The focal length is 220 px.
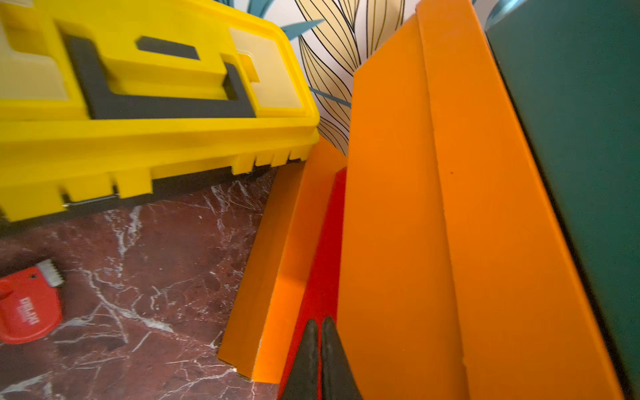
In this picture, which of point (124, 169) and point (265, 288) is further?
point (265, 288)

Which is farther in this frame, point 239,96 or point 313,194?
point 313,194

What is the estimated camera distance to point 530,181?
8.2 cm

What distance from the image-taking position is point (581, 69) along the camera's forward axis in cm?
8.9

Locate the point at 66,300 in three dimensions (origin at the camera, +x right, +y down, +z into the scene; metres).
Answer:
(-0.261, 0.098, 0.231)

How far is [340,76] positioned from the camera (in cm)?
41.8

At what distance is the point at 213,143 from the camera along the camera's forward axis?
212mm

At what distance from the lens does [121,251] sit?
27.0 cm

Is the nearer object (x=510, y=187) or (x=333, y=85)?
(x=510, y=187)

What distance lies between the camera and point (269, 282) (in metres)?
0.278

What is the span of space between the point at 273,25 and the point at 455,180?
31.2cm

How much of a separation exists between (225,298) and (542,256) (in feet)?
1.153

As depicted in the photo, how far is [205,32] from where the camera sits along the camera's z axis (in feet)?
0.741

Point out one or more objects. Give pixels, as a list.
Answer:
- red box [326,242]

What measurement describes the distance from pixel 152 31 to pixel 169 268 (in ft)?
0.819

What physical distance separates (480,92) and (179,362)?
0.381m

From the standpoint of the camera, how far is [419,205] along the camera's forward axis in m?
0.117

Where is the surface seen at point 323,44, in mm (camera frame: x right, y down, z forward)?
(6, -244, 378)
